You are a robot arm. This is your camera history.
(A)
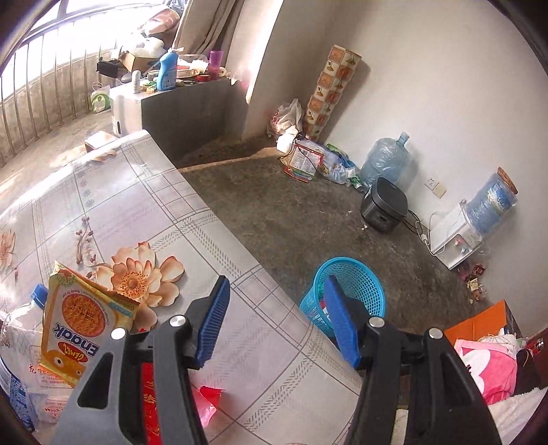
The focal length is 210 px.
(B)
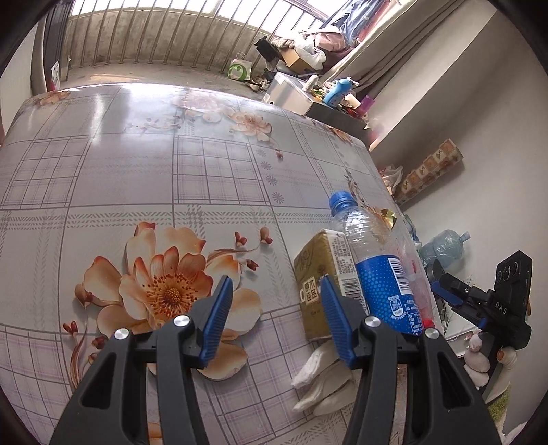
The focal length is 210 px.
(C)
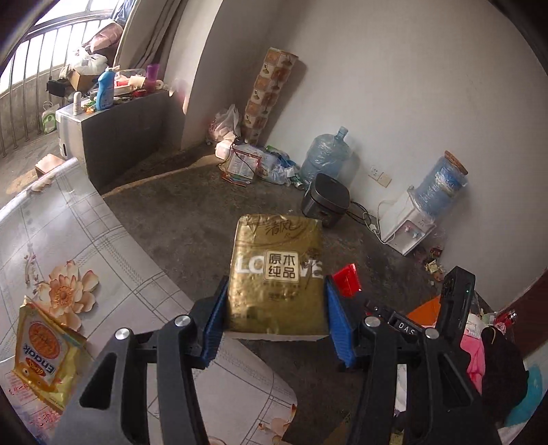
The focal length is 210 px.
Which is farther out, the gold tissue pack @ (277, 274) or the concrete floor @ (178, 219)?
The concrete floor lies farther out.
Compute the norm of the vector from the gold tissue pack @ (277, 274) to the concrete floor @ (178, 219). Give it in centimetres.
Looks like 86.9 centimeters.
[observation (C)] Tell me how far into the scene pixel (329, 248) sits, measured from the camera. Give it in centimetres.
Looks like 110.3 centimeters.
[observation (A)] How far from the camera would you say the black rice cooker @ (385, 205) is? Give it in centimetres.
Somewhere near 95.5 centimeters.
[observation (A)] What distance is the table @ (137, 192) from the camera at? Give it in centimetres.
It's 24.2 centimeters away.
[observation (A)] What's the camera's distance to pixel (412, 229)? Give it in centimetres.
That's 124.6 centimeters.
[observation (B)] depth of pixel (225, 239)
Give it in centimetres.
Depth: 17.0 centimeters.
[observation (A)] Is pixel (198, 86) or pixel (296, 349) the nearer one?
The nearer one is pixel (296, 349).
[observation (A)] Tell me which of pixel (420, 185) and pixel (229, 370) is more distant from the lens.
My answer is pixel (420, 185).
